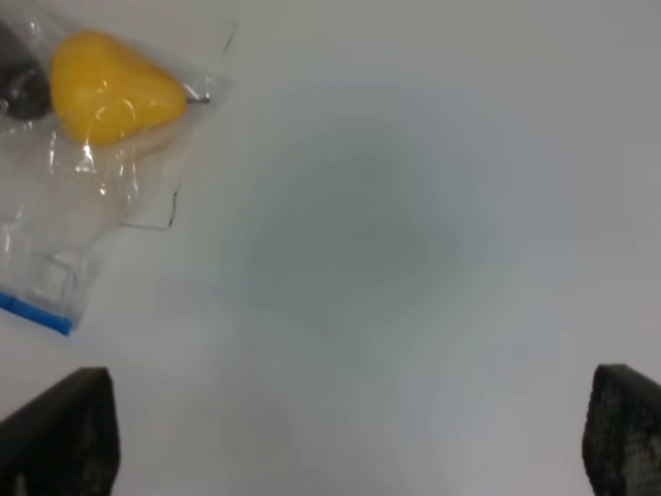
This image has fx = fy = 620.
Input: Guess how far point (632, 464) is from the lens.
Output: The depth is 103 millimetres.
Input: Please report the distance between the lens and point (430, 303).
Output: Its depth is about 422 millimetres.
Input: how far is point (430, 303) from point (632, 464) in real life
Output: approx 319 millimetres
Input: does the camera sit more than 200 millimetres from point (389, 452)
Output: yes
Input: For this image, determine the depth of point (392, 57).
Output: 561 millimetres.
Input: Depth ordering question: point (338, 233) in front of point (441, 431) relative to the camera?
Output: no
